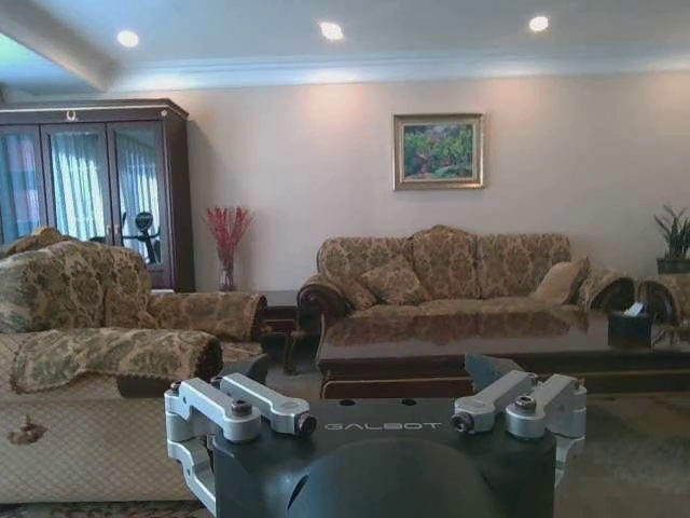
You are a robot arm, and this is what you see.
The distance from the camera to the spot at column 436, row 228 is 377 centimeters.
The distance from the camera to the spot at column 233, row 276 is 389 centimeters.
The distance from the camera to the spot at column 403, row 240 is 364 centimeters.
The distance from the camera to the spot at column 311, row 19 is 312 centimeters.
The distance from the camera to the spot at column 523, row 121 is 381 centimeters.
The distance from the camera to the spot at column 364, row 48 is 363 centimeters.
